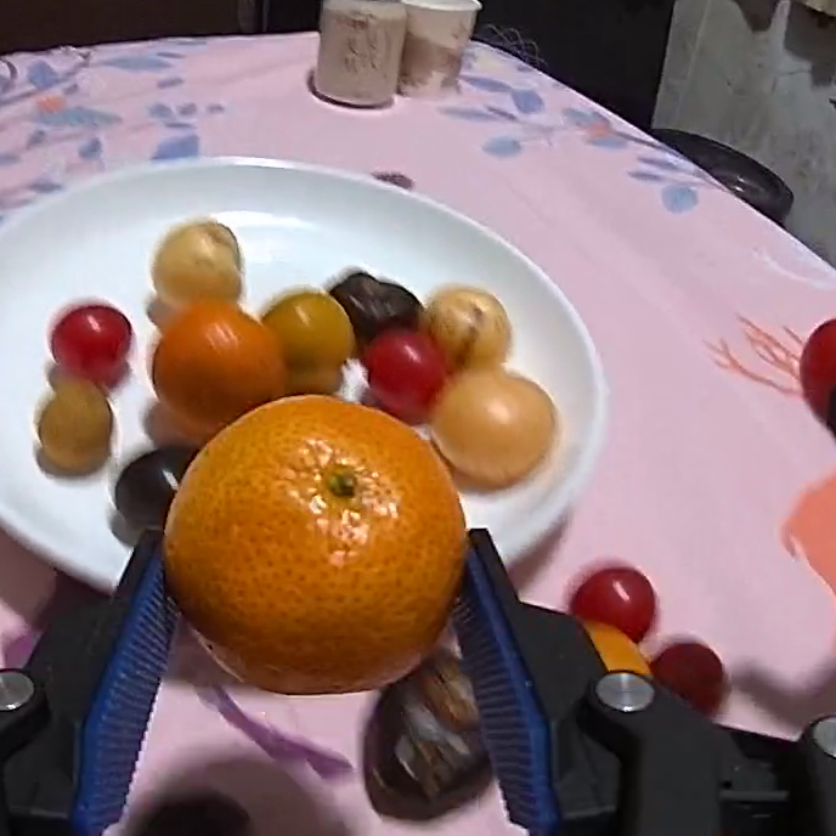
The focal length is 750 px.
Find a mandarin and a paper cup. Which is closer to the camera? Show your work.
Mandarin: at (312, 543), depth: about 9.6 cm
Paper cup: at (441, 17), depth: about 53.3 cm
Compare the depths: 9.6 < 53.3
Closer to the camera: mandarin
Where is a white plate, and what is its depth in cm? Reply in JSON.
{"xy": [306, 225], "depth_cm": 36.9}
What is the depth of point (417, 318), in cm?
29.9
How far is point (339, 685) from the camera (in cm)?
10.1
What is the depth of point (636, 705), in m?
0.07
